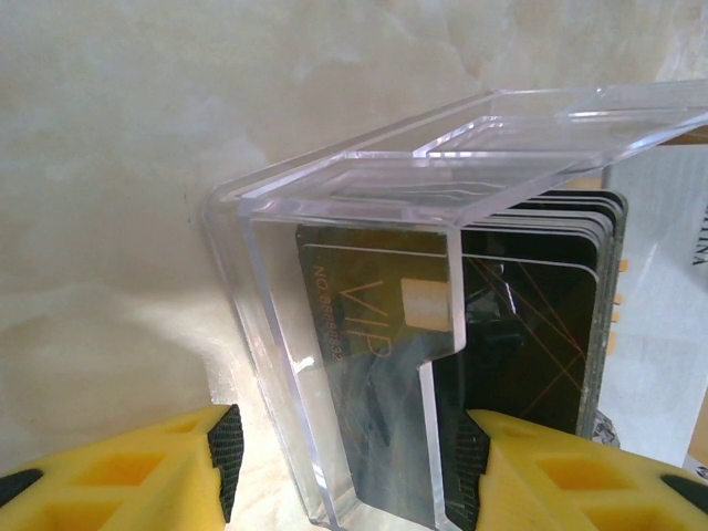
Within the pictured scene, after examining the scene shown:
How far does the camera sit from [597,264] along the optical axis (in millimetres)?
68

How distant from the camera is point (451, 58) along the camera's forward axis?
0.114 m

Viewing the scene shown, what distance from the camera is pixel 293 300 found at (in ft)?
0.327

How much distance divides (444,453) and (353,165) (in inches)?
2.64

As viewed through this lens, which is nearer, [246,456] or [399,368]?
[399,368]

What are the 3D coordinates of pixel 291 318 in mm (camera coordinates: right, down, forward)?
(-13, 11, 101)

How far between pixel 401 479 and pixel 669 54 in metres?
0.230

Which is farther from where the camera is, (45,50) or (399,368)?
(399,368)

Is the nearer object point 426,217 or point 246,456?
point 426,217

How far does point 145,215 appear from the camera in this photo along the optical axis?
0.078 m

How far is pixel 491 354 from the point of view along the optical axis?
0.080m

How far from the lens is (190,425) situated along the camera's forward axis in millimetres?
80

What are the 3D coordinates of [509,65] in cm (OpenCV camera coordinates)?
(4.9, -6.1, 13.0)

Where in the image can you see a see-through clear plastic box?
(332,189)

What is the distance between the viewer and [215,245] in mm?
88

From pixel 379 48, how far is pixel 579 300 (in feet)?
0.228

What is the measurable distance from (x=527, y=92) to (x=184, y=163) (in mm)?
113

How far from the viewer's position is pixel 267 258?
9.4 cm
